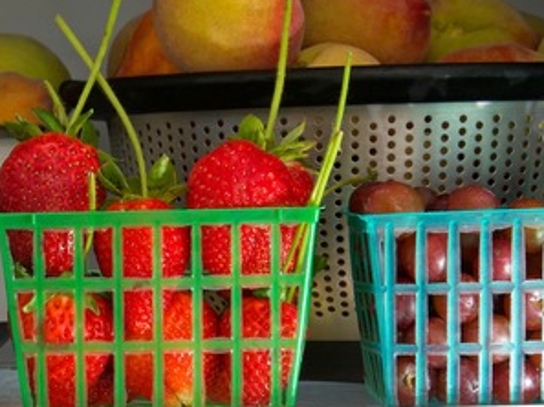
the green plastic basket at pixel column 524, row 303 z-depth (centimetres): 84.5
the strawberry at pixel column 50, row 182 z-depth (centimetres): 84.7
the perforated colander basket at pixel column 416, row 134 z-depth (centimetres): 90.6
the point at column 185, row 92 z-depth (centimetres): 91.0
the point at column 381, row 125 z-depth (centimetres): 90.7
